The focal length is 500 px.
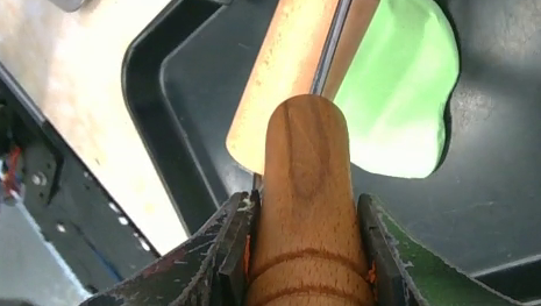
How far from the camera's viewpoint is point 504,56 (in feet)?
0.752

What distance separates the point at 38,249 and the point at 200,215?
29.2 cm

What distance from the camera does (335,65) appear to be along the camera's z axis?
211mm

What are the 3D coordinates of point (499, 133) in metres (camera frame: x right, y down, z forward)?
(0.114, -0.010, 0.238)

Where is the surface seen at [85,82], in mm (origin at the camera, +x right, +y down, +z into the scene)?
(-165, -65, 470)

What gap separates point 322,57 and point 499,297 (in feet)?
0.416

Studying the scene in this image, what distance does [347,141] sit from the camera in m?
0.148

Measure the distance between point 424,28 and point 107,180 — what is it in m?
0.338

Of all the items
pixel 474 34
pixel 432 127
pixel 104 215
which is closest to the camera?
pixel 474 34

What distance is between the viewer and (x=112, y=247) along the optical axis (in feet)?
1.615

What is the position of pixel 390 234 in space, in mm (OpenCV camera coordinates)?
(26, 17, 107)

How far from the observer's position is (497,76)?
0.765ft

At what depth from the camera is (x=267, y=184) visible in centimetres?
13.6

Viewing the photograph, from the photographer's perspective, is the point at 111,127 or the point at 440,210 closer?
the point at 440,210

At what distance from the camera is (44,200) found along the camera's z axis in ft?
1.792

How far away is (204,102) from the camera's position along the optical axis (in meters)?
0.373

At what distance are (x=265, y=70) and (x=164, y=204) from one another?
24.3cm

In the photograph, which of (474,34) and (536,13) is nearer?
(536,13)

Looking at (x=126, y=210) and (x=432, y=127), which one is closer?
(x=432, y=127)

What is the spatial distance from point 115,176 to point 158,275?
39.9cm

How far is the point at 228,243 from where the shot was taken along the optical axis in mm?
104

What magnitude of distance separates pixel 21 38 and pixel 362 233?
511 millimetres

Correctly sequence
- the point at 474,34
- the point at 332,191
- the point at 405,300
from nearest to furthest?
1. the point at 405,300
2. the point at 332,191
3. the point at 474,34
